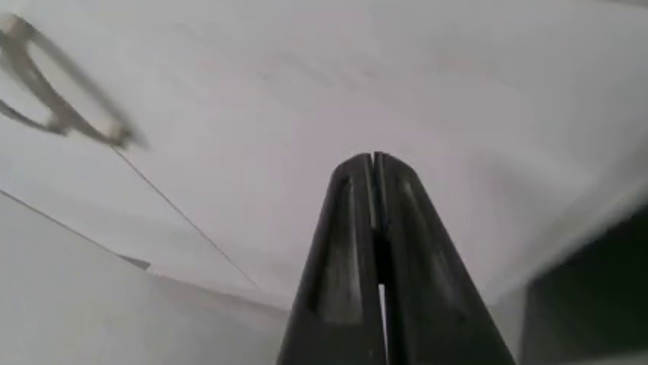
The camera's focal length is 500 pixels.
> In this picture, how far from the camera is pixel (524, 230)? Answer in a sentence.
From the look of it, pixel (524, 230) is 11.4 inches from the camera.
> what depth is pixel (186, 256) at
Tell me briefly.
Pixel (186, 256) sits 27.2 inches from the camera.
> Estimate the distance from the camera to pixel (31, 71). Tell me briefly.
Measured from the camera, pixel (31, 71) is 9.7 inches away.
> Could you work out the distance between pixel (186, 256) and pixel (636, 46)? Tell me briefly.
Pixel (186, 256) and pixel (636, 46) are 24.9 inches apart.
> quick q: pixel (636, 46) under 4.3 inches from the cam? Reply YES or NO.
NO
